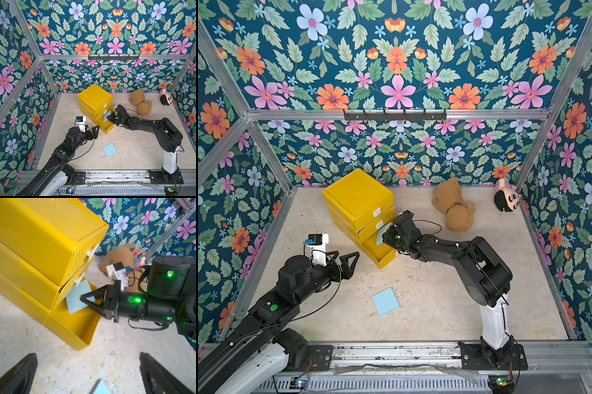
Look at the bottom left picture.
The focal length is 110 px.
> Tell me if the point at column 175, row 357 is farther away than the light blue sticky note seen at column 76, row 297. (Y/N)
Y
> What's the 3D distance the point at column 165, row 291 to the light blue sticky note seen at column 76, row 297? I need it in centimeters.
19.0 centimeters
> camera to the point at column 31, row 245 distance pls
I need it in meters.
0.150 meters
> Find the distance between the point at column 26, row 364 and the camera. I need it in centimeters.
7.6 centimeters
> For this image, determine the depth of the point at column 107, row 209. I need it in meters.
0.519 meters
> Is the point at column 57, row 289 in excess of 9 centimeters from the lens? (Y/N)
Y
